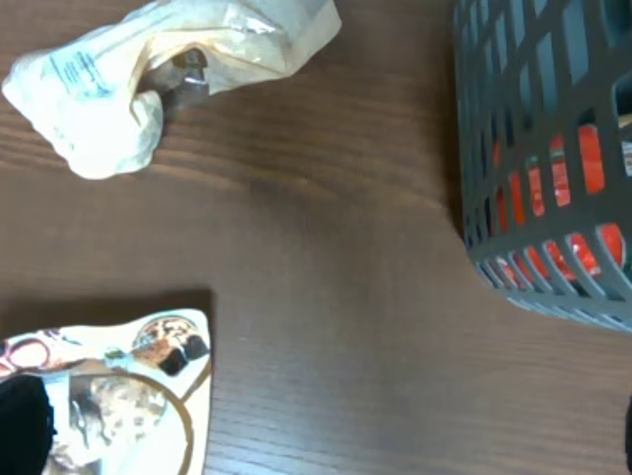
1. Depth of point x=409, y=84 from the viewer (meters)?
About 0.384 m.
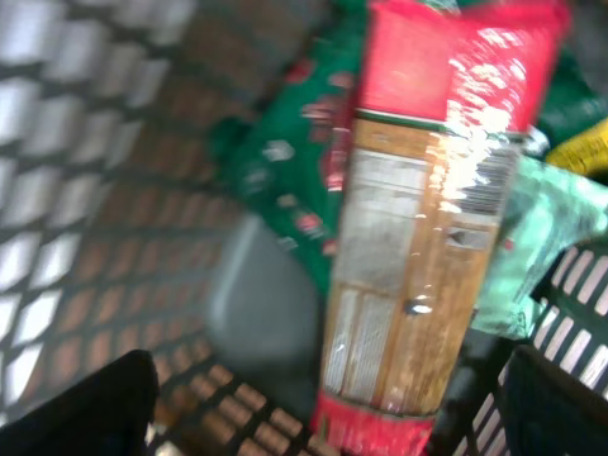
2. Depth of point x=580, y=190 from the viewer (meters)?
About 0.231 m.
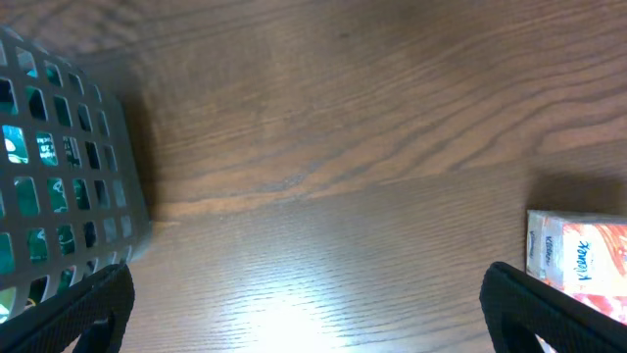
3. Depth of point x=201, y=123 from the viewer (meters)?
About 0.345 m.
